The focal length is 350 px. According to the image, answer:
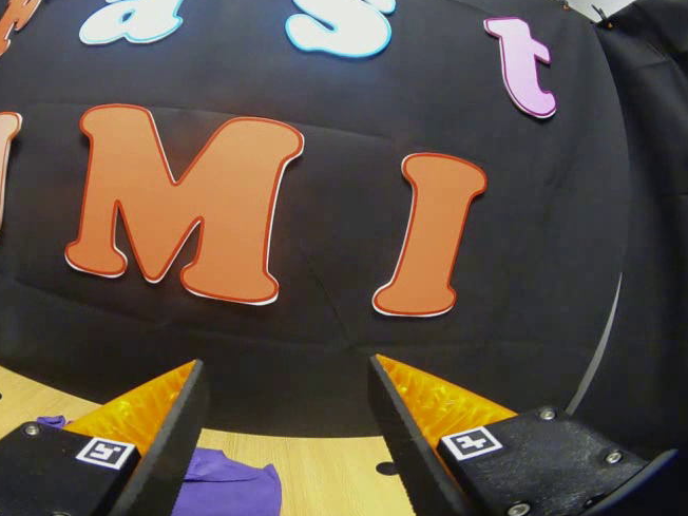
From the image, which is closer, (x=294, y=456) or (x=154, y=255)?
(x=154, y=255)

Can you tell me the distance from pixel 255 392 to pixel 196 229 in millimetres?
358

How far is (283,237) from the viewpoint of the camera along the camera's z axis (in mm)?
483

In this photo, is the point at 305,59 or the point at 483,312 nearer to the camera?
the point at 305,59

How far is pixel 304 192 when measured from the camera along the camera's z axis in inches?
18.63

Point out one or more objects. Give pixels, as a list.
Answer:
- table (337, 493)

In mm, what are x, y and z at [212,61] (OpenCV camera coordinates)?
(-185, -334, 401)

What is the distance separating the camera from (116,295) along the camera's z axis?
0.452 metres

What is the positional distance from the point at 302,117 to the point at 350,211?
172 millimetres

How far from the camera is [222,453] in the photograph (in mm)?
537

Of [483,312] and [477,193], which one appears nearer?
[477,193]

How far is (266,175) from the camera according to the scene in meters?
0.451

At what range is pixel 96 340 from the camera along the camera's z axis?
1.549 feet

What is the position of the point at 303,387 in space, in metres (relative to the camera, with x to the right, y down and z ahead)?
(-0.064, 0.275, 0.588)

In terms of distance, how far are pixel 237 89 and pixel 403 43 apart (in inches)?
11.73

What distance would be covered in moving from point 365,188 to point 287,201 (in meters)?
0.118

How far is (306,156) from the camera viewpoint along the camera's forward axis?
462mm

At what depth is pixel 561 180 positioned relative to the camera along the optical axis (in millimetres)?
590
